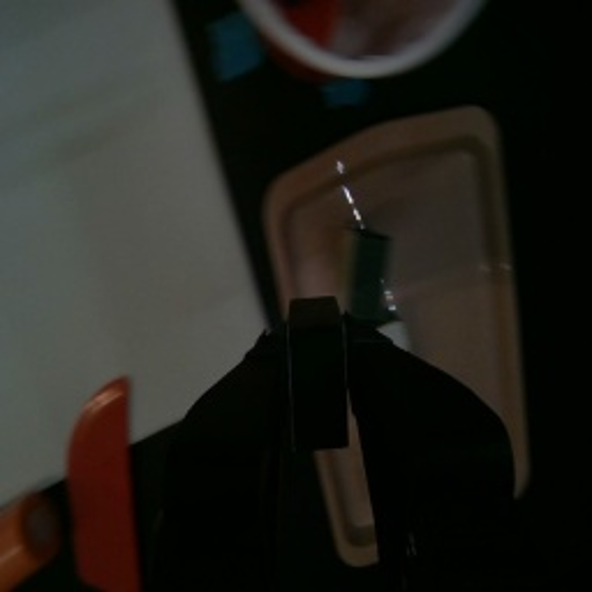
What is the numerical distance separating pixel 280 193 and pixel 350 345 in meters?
0.109

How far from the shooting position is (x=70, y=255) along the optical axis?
0.690ft

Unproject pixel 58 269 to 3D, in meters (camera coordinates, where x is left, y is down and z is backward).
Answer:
(0.141, -0.012, -0.211)

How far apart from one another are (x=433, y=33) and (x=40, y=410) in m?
0.258

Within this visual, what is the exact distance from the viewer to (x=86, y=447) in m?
0.229

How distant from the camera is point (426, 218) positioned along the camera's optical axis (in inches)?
8.97

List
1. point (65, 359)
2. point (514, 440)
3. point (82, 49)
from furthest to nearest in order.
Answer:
point (514, 440) → point (65, 359) → point (82, 49)

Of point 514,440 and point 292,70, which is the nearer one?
point 292,70

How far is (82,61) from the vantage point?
195 millimetres

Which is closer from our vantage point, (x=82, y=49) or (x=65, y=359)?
(x=82, y=49)

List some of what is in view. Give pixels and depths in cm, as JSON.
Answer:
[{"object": "tray", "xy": [452, 348], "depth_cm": 24.5}]

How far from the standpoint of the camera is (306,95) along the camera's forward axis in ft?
0.689

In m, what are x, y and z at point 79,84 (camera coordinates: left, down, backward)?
(0.120, -0.087, -0.197)

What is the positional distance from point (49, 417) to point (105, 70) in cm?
16.0

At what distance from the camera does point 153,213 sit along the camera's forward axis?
0.694ft

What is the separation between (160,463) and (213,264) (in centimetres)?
10.6

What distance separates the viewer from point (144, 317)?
22.0cm

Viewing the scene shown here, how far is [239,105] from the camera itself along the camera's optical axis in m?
0.207
